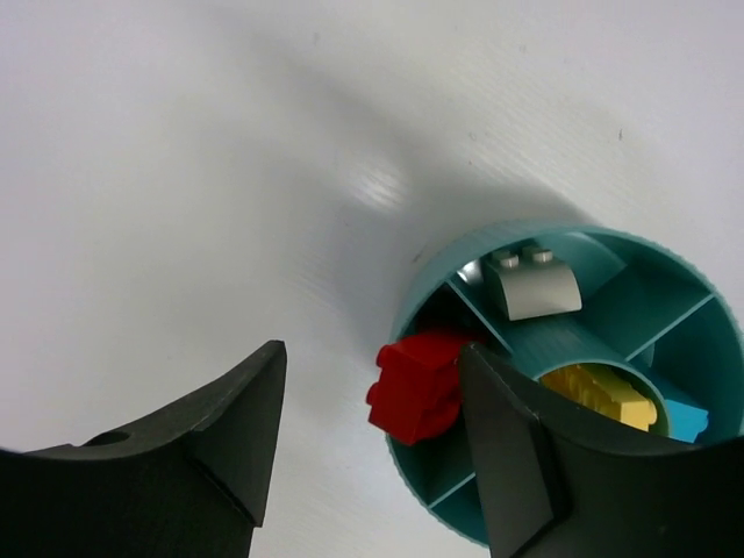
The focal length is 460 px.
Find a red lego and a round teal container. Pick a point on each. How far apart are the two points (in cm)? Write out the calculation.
Red lego: pixel (414, 400), depth ~ 16.3 cm
Round teal container: pixel (655, 320), depth ~ 18.7 cm
Gap across the image ~ 10.5 cm
Depth gap = 18.7 - 16.3 = 2.4 cm
Straight-line distance = sqrt(gap across the image**2 + depth gap**2) = sqrt(10.5**2 + 2.4**2) = 10.8 cm
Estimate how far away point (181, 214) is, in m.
0.272
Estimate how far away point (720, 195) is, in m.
0.252
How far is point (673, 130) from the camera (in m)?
0.246
